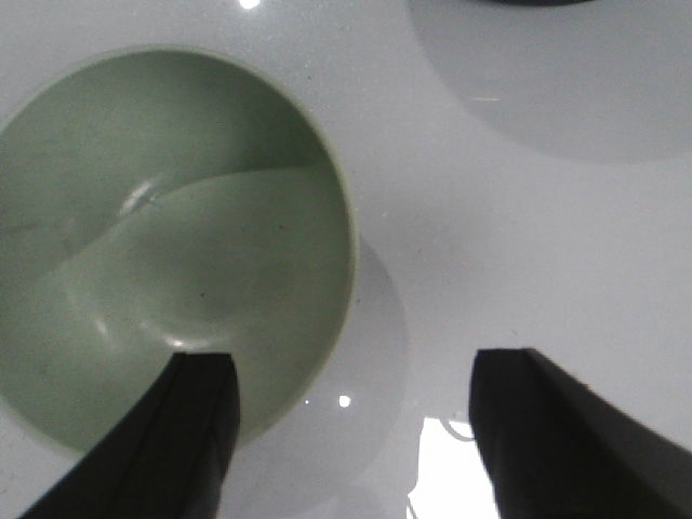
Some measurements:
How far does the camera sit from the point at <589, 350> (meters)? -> approx. 0.222 m
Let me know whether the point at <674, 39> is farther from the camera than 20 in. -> nope
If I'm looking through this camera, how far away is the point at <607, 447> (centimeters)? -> approx. 7.6 cm
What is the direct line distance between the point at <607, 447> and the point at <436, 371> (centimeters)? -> approx. 15.0 cm
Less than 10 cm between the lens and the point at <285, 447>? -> nope
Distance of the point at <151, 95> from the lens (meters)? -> approx. 0.206 m
